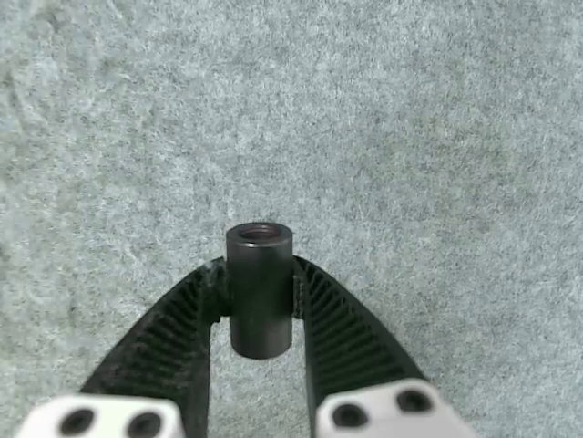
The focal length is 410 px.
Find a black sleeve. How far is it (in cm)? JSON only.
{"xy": [259, 291], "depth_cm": 12.5}
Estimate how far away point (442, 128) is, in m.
0.218
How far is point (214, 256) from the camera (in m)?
0.210
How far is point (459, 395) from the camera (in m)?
0.247
